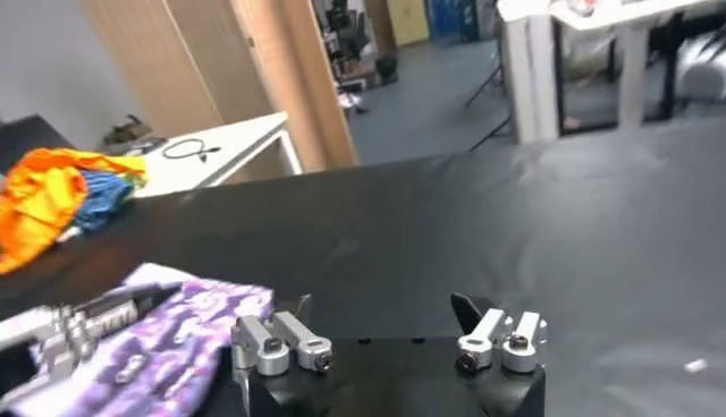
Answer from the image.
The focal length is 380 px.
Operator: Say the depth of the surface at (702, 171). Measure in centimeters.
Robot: About 44.8 cm from the camera.
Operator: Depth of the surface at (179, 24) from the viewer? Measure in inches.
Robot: The depth is 81.1 in.
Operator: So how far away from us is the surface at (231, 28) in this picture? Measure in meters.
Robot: Roughly 1.901 m from the viewpoint.
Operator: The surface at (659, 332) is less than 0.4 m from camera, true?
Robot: Yes.
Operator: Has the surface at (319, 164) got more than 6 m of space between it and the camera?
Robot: No.
